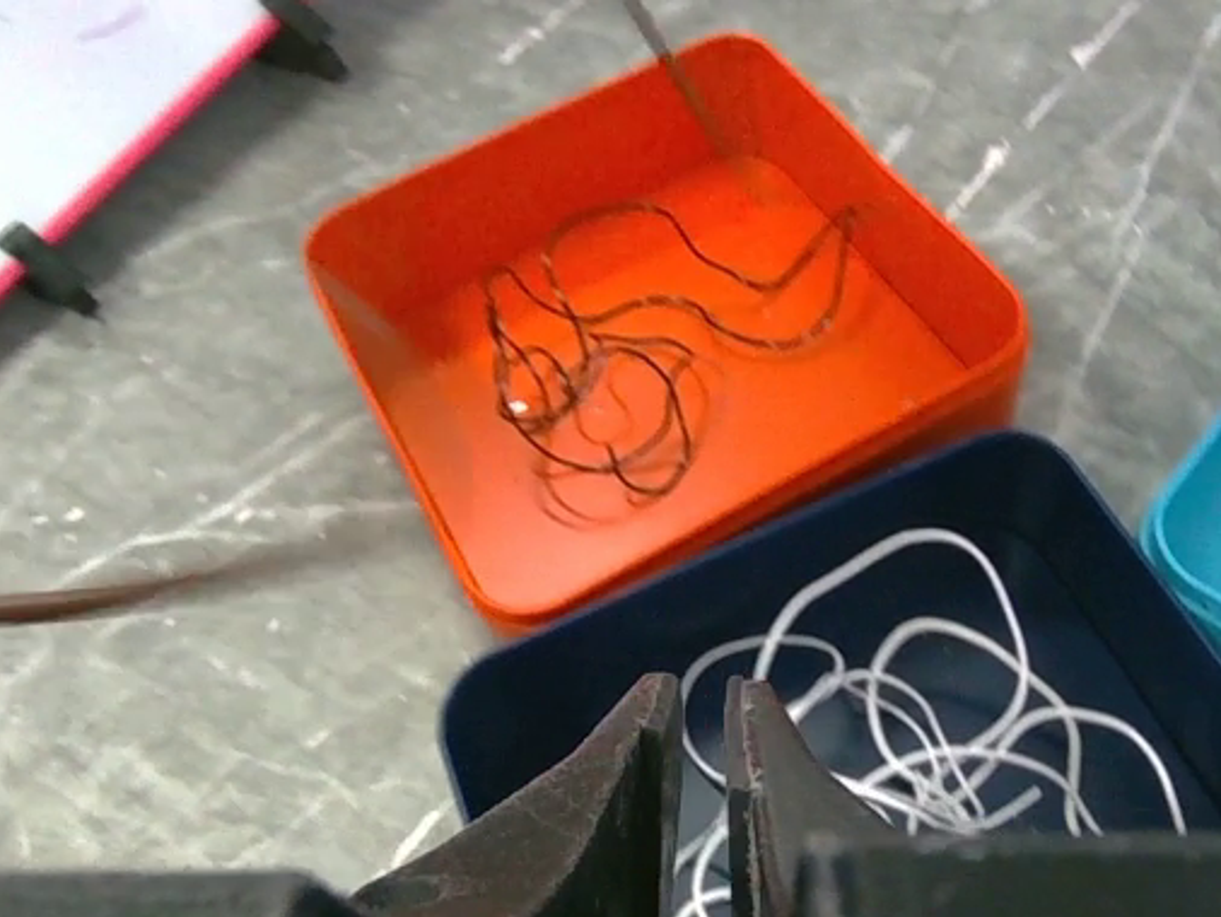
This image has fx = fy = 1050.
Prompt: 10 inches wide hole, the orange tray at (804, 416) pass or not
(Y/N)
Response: Y.

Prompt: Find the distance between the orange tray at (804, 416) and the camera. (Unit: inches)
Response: About 14.4 inches.

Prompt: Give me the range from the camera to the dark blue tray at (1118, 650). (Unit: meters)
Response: Depth: 0.302 meters.

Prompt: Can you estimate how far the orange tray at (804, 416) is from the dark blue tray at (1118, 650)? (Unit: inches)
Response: Best guess: 5.2 inches.

